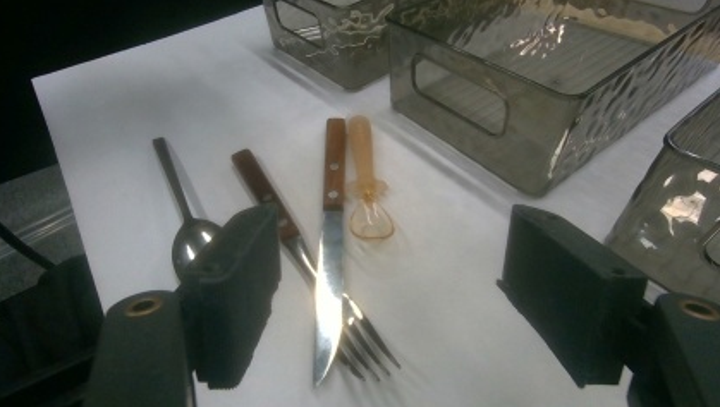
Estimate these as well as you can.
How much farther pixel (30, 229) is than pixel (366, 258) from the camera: 34.6 inches.
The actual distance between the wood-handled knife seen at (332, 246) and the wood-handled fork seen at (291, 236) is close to 1.0 inches.
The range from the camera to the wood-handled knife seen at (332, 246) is 8.9 inches.
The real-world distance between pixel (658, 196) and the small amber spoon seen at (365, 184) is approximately 6.2 inches.
